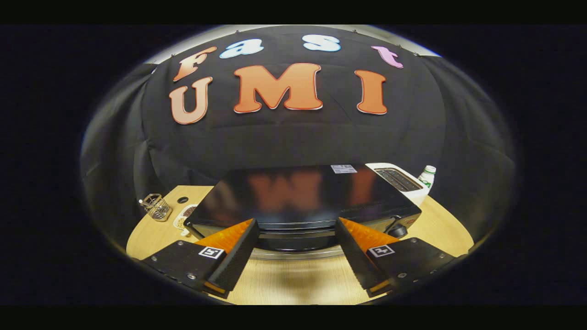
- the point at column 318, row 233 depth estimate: 145 mm
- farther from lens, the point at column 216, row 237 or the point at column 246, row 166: the point at column 246, row 166
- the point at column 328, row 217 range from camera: 160 mm
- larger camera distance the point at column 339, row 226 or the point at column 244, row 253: the point at column 339, row 226
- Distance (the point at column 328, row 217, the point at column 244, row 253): 125 mm
